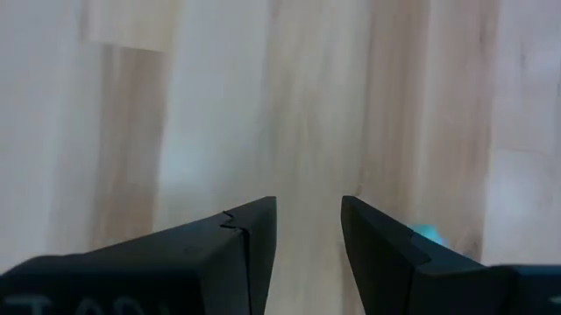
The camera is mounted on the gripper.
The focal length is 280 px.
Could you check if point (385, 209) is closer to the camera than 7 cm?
no
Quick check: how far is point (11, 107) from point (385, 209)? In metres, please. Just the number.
0.183
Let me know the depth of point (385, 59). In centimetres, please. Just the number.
15.4
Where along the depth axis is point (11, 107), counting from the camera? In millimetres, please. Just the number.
125
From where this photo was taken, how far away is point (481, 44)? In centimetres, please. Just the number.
16.4
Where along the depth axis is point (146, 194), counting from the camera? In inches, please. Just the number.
5.2
